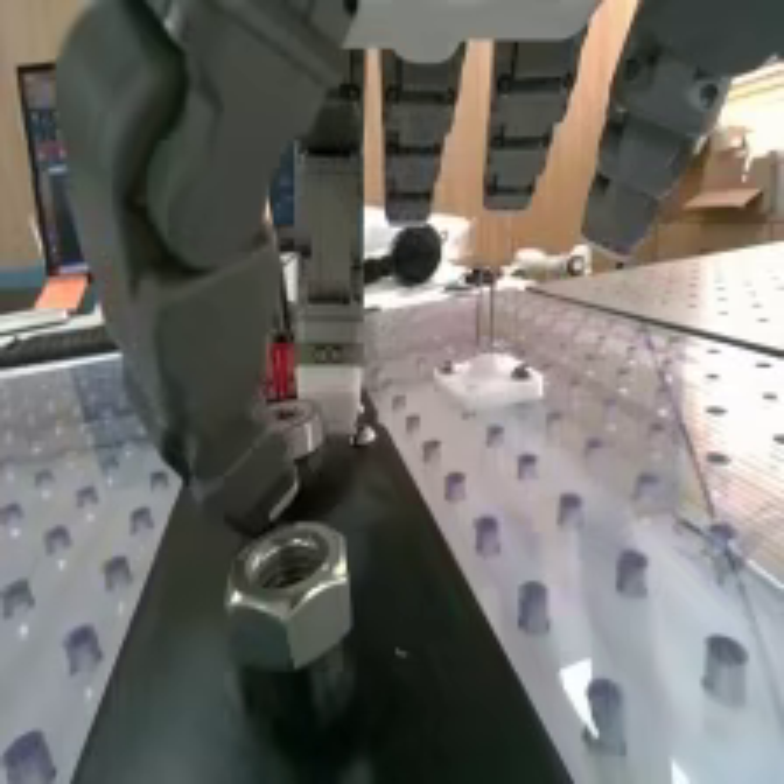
The side of the image the large metal nut must move toward to reach the black keyboard near (71, 344) is the left.
Compared with the black keyboard near (71, 344), the large metal nut is, in distance from the camera, closer.
In image terms, the vertical direction the large metal nut must move to reach the black keyboard near (71, 344) is up.
